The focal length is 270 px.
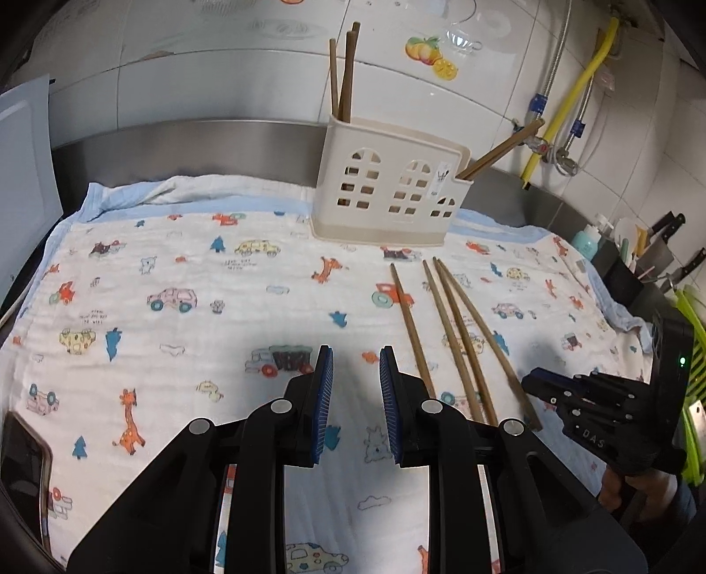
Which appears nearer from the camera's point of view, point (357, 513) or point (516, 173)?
point (357, 513)

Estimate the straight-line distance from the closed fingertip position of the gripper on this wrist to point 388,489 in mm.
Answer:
102

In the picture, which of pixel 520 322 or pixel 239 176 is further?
pixel 239 176

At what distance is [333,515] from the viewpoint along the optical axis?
4.79 inches

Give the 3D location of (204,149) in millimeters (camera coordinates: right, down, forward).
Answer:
(-214, -192, 305)

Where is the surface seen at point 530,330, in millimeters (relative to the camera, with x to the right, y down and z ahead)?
(222, 58, 292)

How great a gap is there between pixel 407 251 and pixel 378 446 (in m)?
0.243

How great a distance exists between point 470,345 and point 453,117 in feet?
1.242

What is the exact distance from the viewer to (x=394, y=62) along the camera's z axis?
0.988ft

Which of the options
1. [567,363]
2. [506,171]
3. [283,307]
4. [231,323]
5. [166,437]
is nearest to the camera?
[166,437]

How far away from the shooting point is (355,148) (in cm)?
24.8

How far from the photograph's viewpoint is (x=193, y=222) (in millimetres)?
290

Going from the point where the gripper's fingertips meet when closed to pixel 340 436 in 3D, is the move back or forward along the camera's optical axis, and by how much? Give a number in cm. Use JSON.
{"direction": "forward", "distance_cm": 3.5}

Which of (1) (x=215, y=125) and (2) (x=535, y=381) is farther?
(1) (x=215, y=125)

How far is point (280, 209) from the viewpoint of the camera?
0.352 meters

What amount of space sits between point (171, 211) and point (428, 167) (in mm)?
333

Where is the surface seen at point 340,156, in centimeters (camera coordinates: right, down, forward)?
(-1.6, -13.1, 25.4)

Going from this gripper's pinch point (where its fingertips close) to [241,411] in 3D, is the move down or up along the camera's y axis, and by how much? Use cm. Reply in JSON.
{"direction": "down", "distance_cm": 5.1}

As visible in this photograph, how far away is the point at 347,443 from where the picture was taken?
0.162 metres

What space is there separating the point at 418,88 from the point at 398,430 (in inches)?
17.69

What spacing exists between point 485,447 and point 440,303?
22.8 centimetres

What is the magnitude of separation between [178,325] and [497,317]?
0.335 meters

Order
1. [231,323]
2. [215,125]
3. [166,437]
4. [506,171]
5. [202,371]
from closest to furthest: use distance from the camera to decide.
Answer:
[166,437], [202,371], [231,323], [215,125], [506,171]

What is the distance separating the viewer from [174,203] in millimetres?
309

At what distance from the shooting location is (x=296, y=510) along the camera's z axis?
0.119 m

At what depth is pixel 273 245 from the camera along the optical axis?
0.294 metres

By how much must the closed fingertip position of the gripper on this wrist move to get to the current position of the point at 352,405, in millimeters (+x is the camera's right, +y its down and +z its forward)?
(-2, 52, 54)
